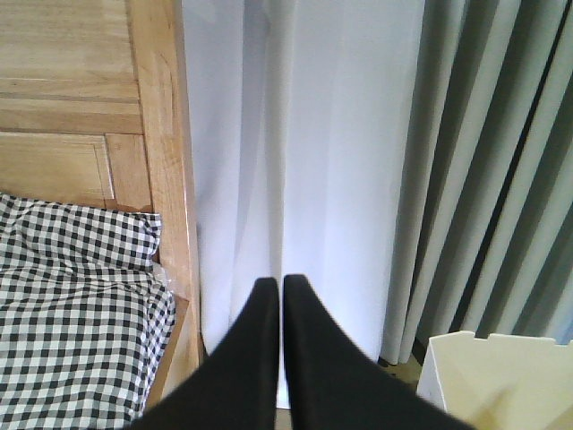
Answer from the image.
Operator: Find out if the point at (188,114) is farther than 10 inches from the camera
Answer yes or no.
Robot: Yes
Operator: Find out if the point at (476,119) is farther than 20 inches from the camera
Answer yes or no.
Robot: Yes
Operator: Find out if the point at (159,393) is farther than 40 inches from the camera
Answer yes or no.
Robot: No
Operator: Find out if the point at (318,265) is farther than 50 inches from the camera
Answer yes or no.
Robot: No
